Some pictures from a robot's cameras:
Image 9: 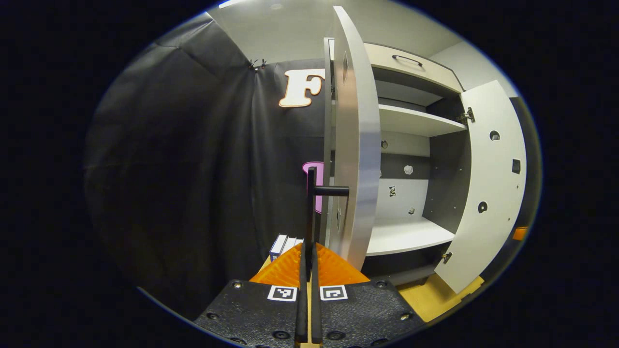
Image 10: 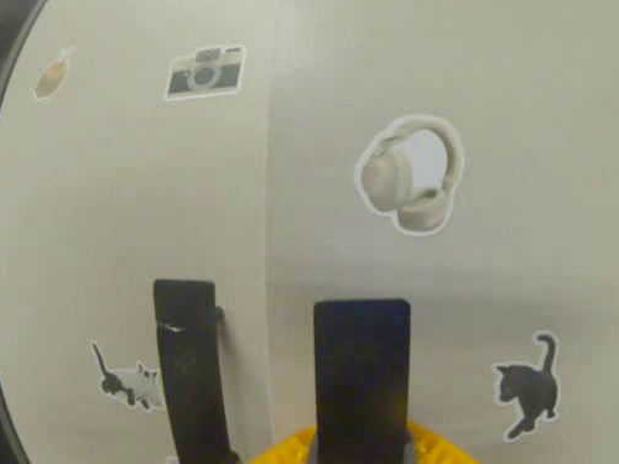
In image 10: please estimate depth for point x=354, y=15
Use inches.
7.0 inches.
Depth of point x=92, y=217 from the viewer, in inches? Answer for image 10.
8.0 inches.
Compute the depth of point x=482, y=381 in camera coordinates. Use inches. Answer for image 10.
6.2 inches.
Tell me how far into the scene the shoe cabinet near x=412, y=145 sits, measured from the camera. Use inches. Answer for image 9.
18.7 inches.
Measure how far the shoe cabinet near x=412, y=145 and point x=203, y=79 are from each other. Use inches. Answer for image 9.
36.7 inches.
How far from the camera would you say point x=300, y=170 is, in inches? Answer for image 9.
27.3 inches.
